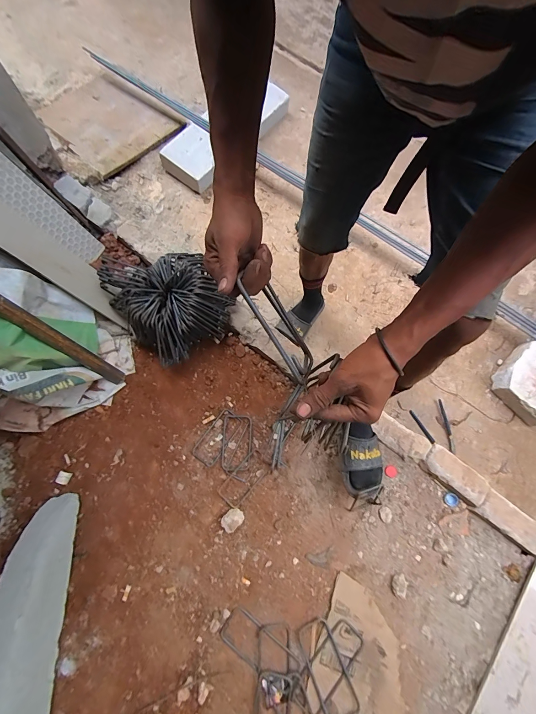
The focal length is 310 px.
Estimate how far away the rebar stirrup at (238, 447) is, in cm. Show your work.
Opposite edges: (238, 415), (234, 475)
Real span: about 16.5 cm
Span in pixels = sqrt((238 - 234)^2 + (475 - 415)^2) = 60 px
Depth = focal length * real span / span in pixels = 310 * 16.5 / 60 = 85.2 cm
